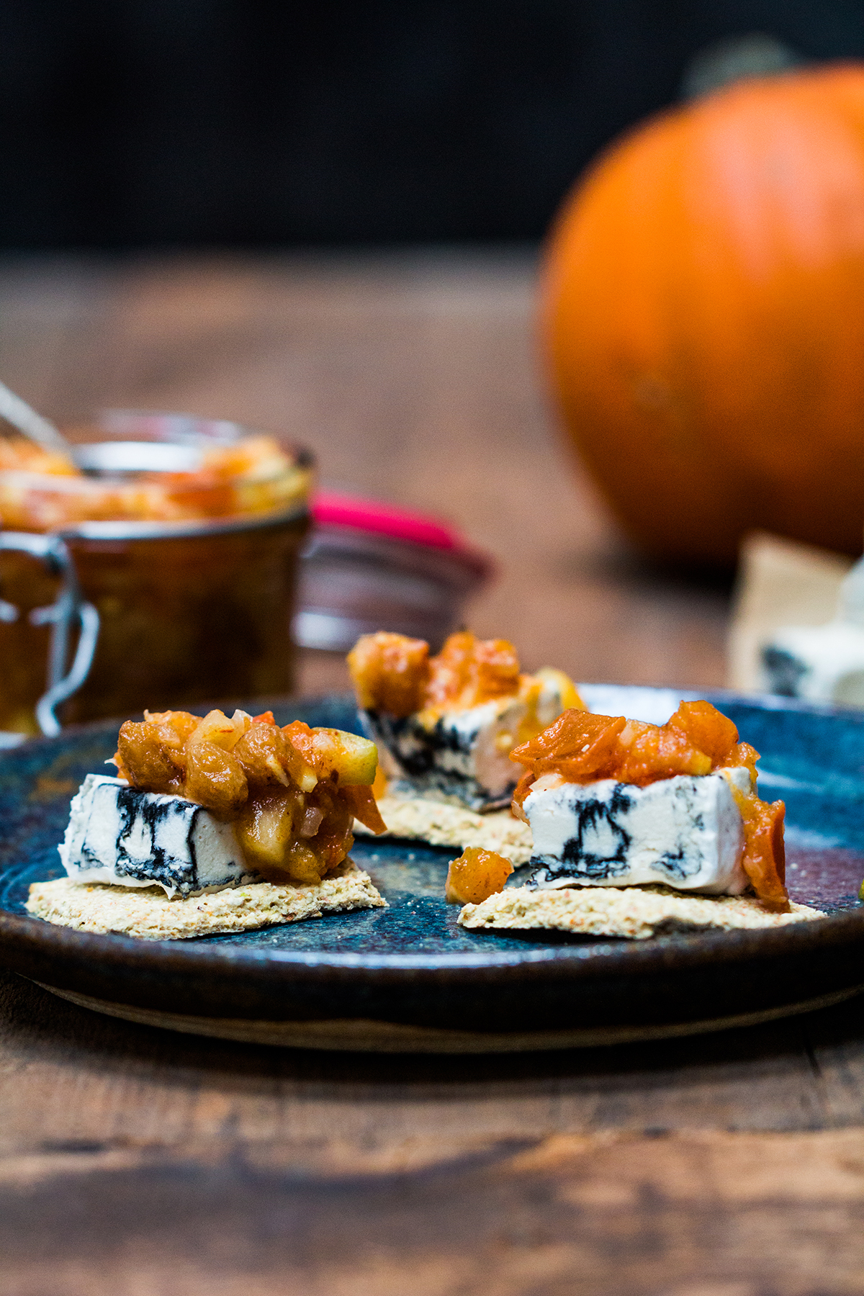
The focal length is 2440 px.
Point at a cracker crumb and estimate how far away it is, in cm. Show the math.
Pixel: (622, 910)
Edge pixels: (461, 910), (824, 915)
Span in pixels = sqrt((824 - 461)^2 + (915 - 910)^2) = 363 px
Actual span: about 6.2 cm
Distance from the camera = focal length * actual span / span in pixels = 2440 * 6.2 / 363 = 41.7 cm
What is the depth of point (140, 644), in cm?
56.0
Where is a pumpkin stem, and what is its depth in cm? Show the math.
Pixel: (737, 63)
Edge pixels: (682, 79), (793, 50)
Span in pixels = sqrt((793 - 682)^2 + (79 - 50)^2) = 115 px
Actual span: about 3.8 cm
Distance from the camera = focal length * actual span / span in pixels = 2440 * 3.8 / 115 = 80.6 cm
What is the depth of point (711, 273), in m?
0.75
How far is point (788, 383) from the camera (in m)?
0.73
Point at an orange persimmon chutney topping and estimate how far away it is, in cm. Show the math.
Pixel: (661, 761)
Edge pixels: (549, 727), (783, 823)
Span in pixels = sqrt((783 - 549)^2 + (823 - 727)^2) = 253 px
Actual span: about 4.4 cm
Distance from the camera = focal length * actual span / span in pixels = 2440 * 4.4 / 253 = 42.4 cm
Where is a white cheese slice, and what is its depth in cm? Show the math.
Pixel: (640, 835)
Edge pixels: (534, 835), (741, 832)
Span in pixels = sqrt((741 - 534)^2 + (835 - 832)^2) = 207 px
Actual span: about 3.6 cm
Distance from the camera = focal length * actual span / span in pixels = 2440 * 3.6 / 207 = 42.4 cm
